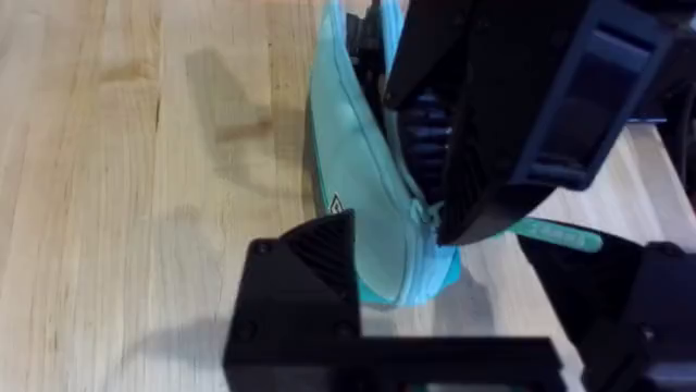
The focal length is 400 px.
In this image, the depth of the bag @ (375, 185) is roughly 200 mm.
The camera is separated from the spot at (301, 370) by 108 mm.
The camera sees the spot at (569, 72) at a depth of 102 mm.
